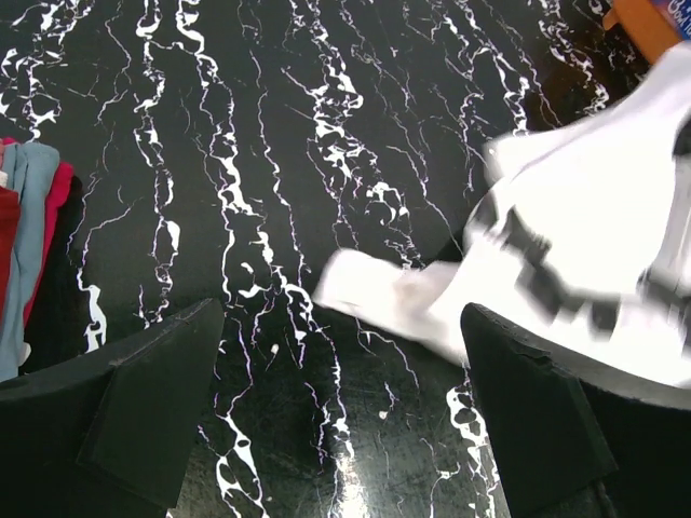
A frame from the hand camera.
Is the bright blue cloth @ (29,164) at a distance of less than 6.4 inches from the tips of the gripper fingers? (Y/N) N.
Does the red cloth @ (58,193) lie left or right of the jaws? left
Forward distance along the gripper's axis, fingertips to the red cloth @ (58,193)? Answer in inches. 6.3
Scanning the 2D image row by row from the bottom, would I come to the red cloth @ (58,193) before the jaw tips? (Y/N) N.
